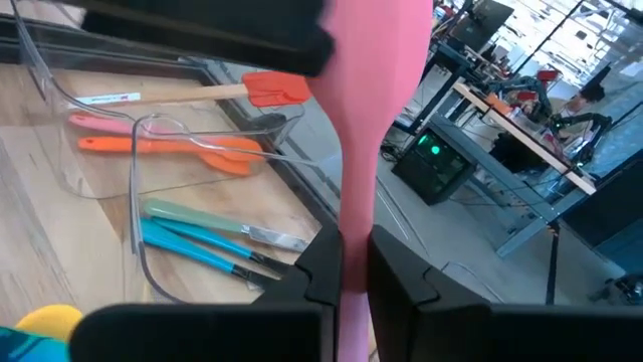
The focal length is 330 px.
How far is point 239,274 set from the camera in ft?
1.036

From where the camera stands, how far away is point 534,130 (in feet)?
8.545

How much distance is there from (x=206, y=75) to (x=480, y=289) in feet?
7.491

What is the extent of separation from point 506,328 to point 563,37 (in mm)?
4314

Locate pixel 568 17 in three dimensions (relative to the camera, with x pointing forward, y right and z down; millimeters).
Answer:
(3207, 2431, -1620)

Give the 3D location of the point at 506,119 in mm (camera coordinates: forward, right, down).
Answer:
(2530, 1438, -488)

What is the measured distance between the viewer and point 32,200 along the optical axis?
0.267m

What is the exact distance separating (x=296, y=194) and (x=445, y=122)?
2595mm

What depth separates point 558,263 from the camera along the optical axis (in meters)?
3.270

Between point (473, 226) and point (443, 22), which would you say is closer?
point (473, 226)

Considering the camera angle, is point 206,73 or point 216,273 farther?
point 206,73

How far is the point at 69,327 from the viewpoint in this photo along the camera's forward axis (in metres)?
0.210

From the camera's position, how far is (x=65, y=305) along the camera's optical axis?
0.217 meters

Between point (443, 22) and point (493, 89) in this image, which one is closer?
point (493, 89)

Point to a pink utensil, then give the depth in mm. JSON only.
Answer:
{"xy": [367, 121], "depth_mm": 97}

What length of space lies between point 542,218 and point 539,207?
0.100 m

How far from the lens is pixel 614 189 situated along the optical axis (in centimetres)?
377.2

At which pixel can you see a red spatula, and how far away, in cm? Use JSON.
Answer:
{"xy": [271, 88], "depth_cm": 41.2}

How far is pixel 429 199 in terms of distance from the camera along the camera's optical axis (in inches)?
106.64
